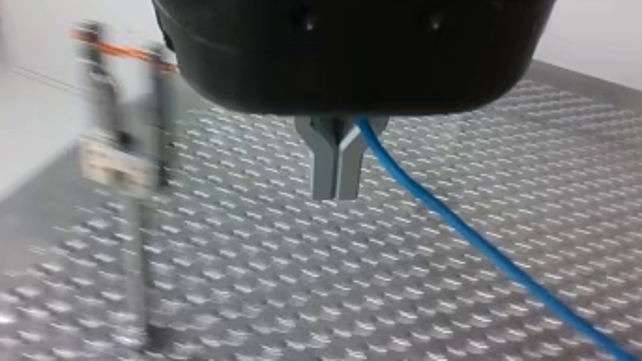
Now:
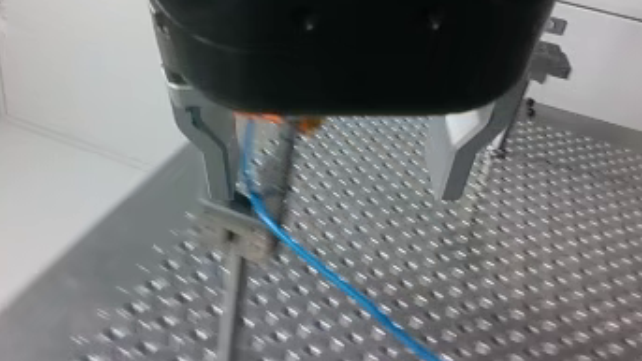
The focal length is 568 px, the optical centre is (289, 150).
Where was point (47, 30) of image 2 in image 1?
out of view
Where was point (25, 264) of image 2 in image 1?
hidden
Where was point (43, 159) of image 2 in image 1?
[48, 112]
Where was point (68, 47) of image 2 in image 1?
out of view
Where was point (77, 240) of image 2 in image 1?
[23, 182]
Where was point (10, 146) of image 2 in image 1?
[15, 98]
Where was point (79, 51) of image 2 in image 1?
[82, 3]
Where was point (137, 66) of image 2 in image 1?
[140, 19]
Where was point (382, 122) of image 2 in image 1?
hidden
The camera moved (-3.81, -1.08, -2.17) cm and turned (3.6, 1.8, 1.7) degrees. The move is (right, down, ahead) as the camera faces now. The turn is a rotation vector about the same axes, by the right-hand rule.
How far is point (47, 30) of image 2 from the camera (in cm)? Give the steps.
In image 1: out of view, so can't triangulate
Depth: about 150.1 cm
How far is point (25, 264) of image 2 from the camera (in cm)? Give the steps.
In image 1: hidden, so can't triangulate
Depth: about 127.5 cm
